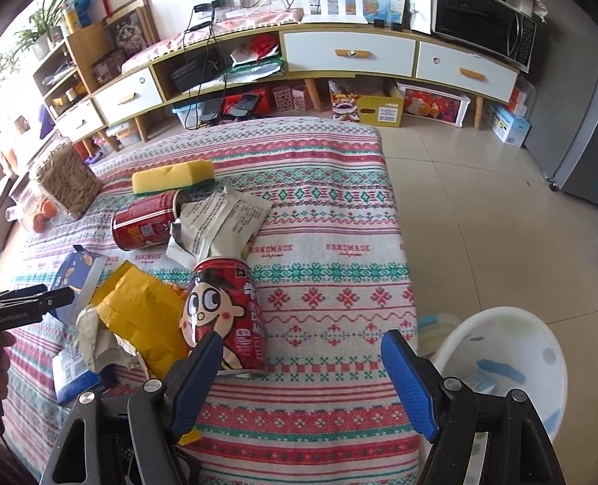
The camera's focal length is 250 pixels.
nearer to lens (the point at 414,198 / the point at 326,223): The point at 326,223.
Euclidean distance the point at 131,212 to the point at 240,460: 9.6 in.
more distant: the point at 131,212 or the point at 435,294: The point at 435,294.
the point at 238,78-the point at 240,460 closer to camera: The point at 240,460.
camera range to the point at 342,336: 7.2 in.
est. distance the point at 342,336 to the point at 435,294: 16.9 in.
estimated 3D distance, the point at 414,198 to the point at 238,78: 30.1 in.
